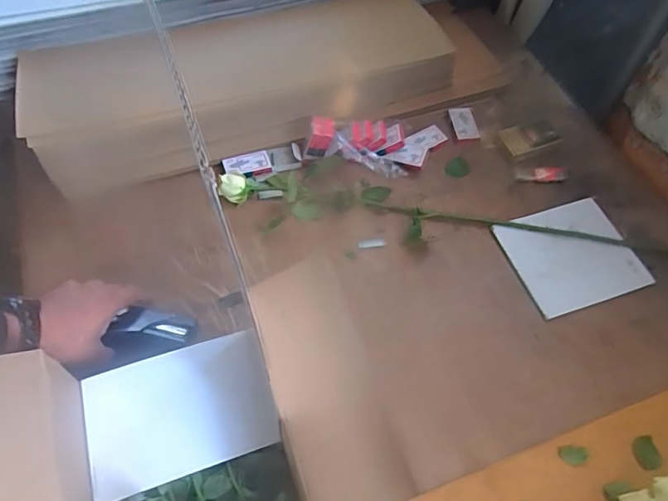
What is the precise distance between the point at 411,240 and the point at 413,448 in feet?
0.901

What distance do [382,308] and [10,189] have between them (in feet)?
4.560

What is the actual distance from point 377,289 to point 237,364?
0.230 metres

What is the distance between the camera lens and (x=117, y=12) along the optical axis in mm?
787

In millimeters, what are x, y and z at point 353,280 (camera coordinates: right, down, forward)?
(27, 41, 666)

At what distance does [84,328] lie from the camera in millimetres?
528

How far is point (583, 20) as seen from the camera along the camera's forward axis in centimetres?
88.4

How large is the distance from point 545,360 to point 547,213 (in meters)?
0.235

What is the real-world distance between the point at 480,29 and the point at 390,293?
25.31 inches

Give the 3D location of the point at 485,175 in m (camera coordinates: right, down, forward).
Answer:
(0.239, -0.119, 0.771)

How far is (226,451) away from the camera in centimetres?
46.6

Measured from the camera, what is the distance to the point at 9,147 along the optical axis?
60.86 inches

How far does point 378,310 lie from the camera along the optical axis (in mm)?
636

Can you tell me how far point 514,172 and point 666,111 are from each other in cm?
23.4

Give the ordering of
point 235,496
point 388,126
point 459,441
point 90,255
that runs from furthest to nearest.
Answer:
1. point 388,126
2. point 90,255
3. point 459,441
4. point 235,496

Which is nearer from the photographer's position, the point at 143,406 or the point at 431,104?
the point at 143,406

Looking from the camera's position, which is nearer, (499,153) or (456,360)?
(456,360)

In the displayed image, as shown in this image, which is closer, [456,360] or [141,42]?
[456,360]

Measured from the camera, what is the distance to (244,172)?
749mm

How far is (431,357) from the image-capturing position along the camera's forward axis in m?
0.602

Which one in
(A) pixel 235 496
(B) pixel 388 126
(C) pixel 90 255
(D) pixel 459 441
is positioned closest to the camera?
(A) pixel 235 496

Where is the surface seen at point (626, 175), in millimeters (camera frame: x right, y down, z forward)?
(485, -124, 802)

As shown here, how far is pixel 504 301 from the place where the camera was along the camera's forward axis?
659 millimetres
